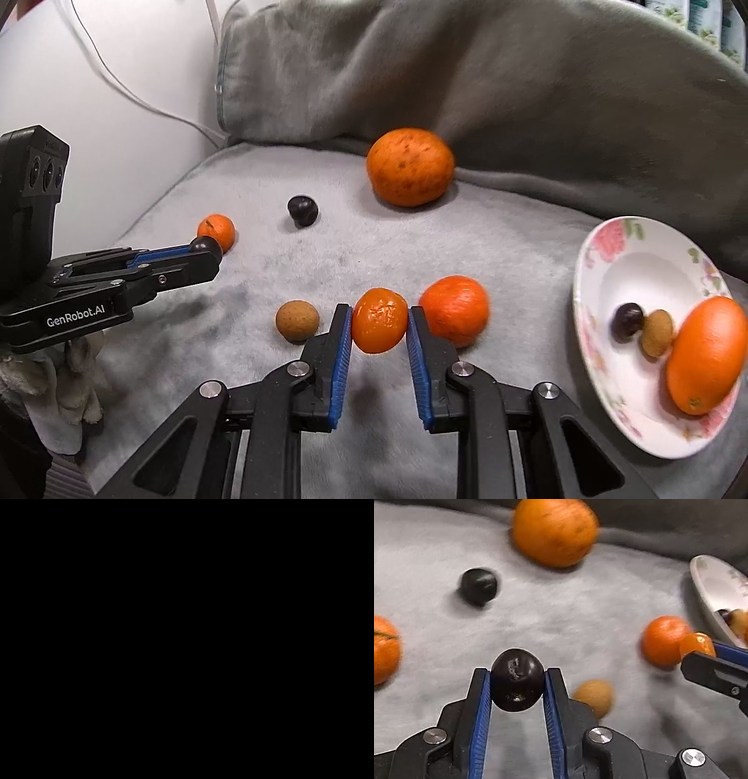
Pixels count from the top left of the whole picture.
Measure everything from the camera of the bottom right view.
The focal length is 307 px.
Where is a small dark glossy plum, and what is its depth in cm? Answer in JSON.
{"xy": [517, 680], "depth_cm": 10.8}
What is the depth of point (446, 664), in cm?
17.1
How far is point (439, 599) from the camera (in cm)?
20.2
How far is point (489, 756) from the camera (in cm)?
14.1
